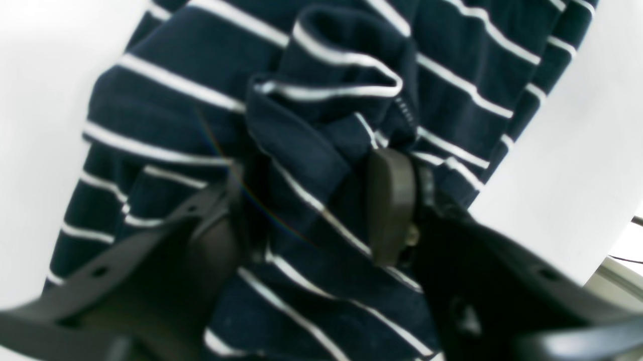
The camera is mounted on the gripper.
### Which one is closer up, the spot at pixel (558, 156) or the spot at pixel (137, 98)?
spot at pixel (137, 98)

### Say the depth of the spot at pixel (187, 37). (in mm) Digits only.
96

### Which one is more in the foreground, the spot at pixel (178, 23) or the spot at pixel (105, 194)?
spot at pixel (178, 23)

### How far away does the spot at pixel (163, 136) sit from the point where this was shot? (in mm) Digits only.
103

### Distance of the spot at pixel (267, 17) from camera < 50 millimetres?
No.

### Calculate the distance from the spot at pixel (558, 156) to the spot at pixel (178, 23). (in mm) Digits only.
222

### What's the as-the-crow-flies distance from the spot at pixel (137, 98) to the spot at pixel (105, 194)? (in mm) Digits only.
48

